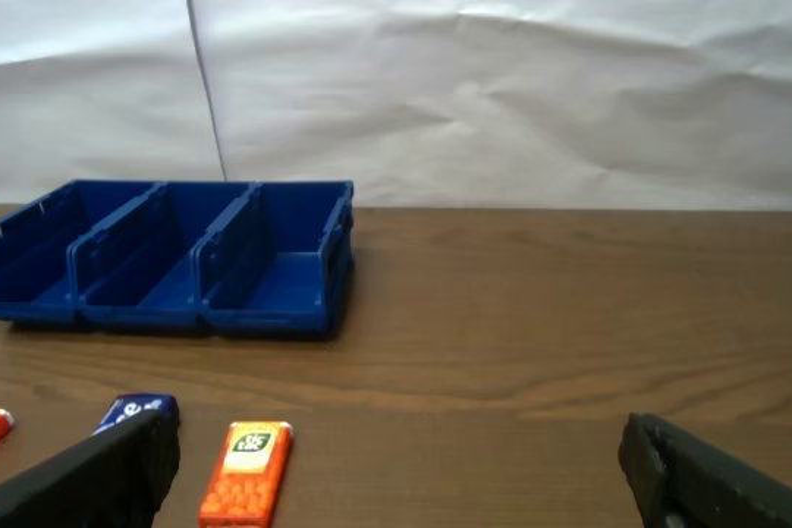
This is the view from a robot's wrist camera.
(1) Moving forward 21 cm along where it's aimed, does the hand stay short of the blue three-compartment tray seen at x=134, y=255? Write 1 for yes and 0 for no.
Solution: 1
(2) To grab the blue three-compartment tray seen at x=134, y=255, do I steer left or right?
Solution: Left
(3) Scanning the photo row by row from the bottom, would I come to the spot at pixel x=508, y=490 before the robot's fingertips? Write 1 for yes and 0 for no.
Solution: 1
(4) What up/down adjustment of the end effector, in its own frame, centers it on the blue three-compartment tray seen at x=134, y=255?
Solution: Down: 11.9 cm
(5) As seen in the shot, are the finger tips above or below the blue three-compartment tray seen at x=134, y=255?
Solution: Below
